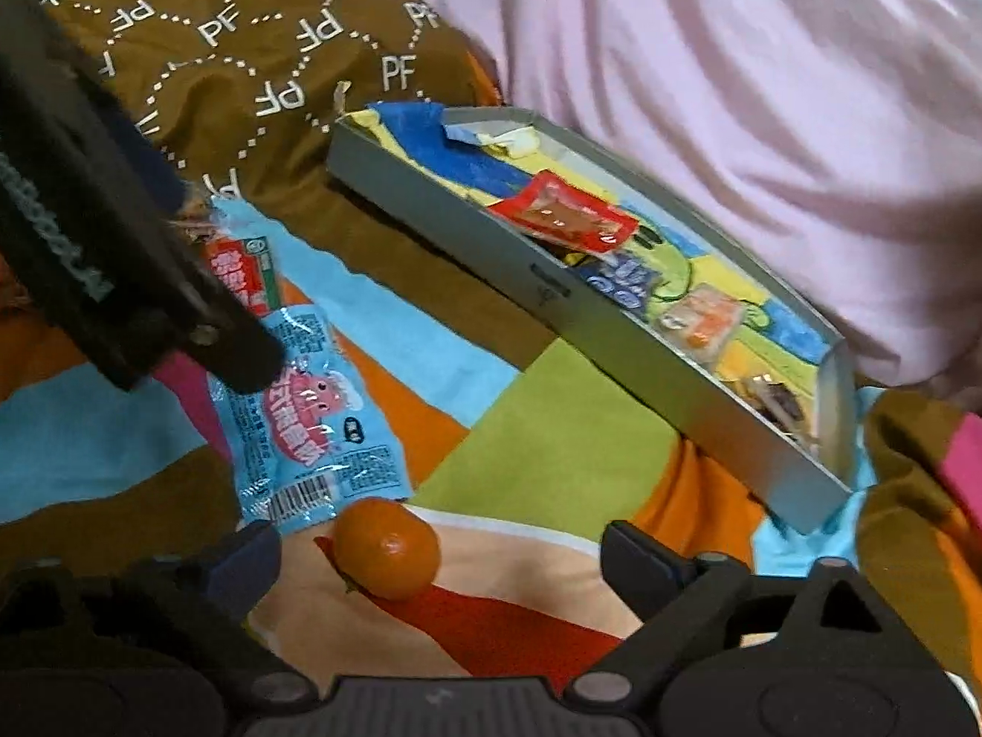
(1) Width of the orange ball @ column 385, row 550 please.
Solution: Just about 3.7 cm.
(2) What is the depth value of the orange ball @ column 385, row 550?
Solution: The orange ball @ column 385, row 550 sits about 16.9 cm away.
